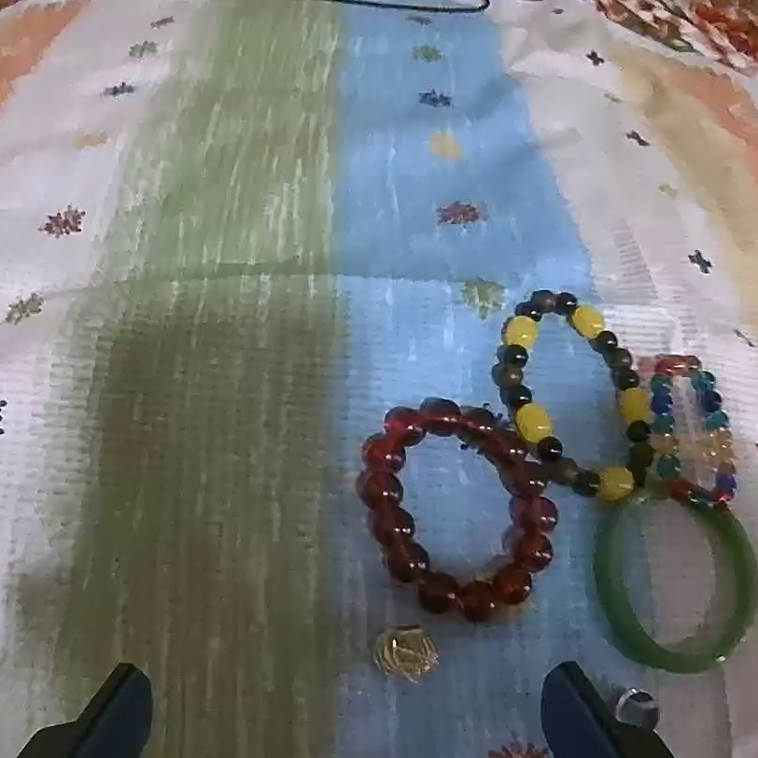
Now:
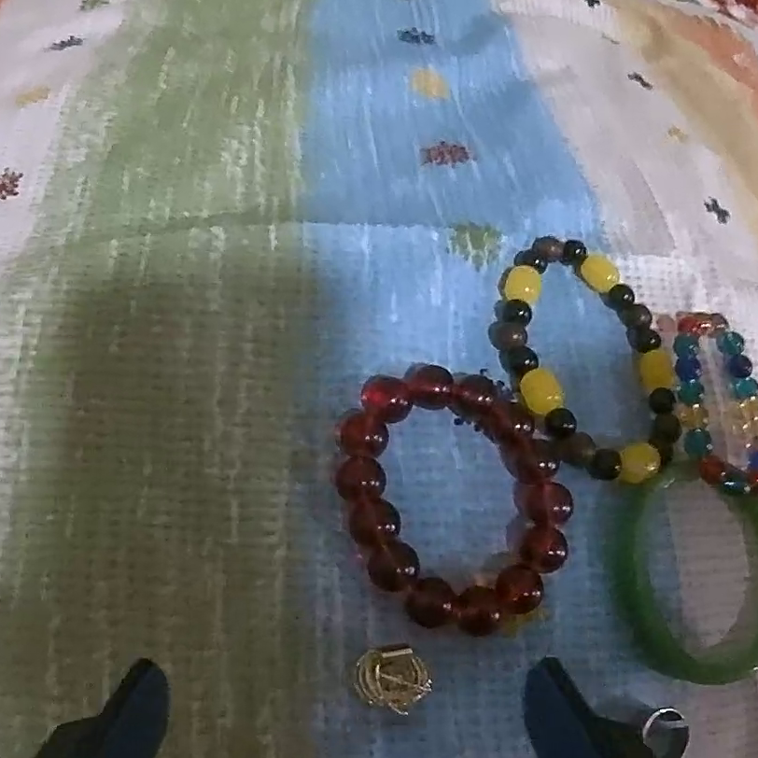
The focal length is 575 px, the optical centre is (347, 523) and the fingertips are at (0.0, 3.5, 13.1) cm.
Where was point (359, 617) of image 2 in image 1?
[379, 604]
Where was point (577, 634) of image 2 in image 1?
[561, 625]
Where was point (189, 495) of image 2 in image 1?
[238, 499]
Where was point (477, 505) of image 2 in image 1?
[479, 515]
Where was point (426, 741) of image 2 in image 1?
[432, 708]
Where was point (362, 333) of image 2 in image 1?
[384, 371]
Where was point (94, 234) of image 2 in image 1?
[155, 274]
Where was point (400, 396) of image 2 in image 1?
[416, 424]
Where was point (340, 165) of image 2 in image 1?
[367, 223]
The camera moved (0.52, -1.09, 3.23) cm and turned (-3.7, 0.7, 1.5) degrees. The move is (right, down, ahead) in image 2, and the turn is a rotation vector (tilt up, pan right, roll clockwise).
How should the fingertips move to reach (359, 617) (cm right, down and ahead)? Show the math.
Match in image 1: (379, 604)
Lens distortion: small
Without the rotation = (379, 604) rotated by (3.7, -0.7, -1.5) degrees = (373, 566)
Parallax in y = 566 − 617 = -51 px
Pixels from centre = 566 − 523 = 43 px
Depth = (focal length × move down − pixels from centre × move ahead) / parallax = (575 × (-1.09) − 43 × 3.23) / (-51) = (-626.75 − 138.89) / (-51) = -765.64 / (-51) = 15.0 cm
Right of the camera = (x − centre x) × depth / focal length = (359 − 347) × 15.0 / 575 = 0.3 cm
Down from the camera = (y − centre y) × depth / focal length = (617 − 523) × 15.0 / 575 = 2.5 cm
Offset = (right, down, depth) − fingertips = (0.3, 2.5, 15.0) − (0.0, 3.5, 13.1) = (0.3, -1.0, 1.9) cm
Would closing now pinch that exact spot? no
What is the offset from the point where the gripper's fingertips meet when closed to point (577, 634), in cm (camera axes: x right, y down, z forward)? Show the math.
Match in image 1: (561, 625)
Lens distortion: significant, but it mostly cancels in the depth
Without the rotation = (561, 625) rotated by (3.7, -0.7, -1.5) degrees = (553, 581)
Parallax in y = 581 − 634 = -53 px
Pixels from centre = 581 − 523 = 58 px
Depth = (focal length × move down − pixels from centre × move ahead) / parallax = (575 × (-1.09) − 58 × 3.23) / (-53) = (-626.75 − 187.34) / (-53) = -814.09 / (-53) = 15.4 cm
Right of the camera ≈ 6.6 cm
Down from the camera ≈ 3.2 cm
Offset = (right, down, depth) − fingertips = (6.6, 3.2, 15.4) − (0.0, 3.5, 13.1) = (6.6, -0.3, 2.3) cm
Would closing now pinch that exact spot? no
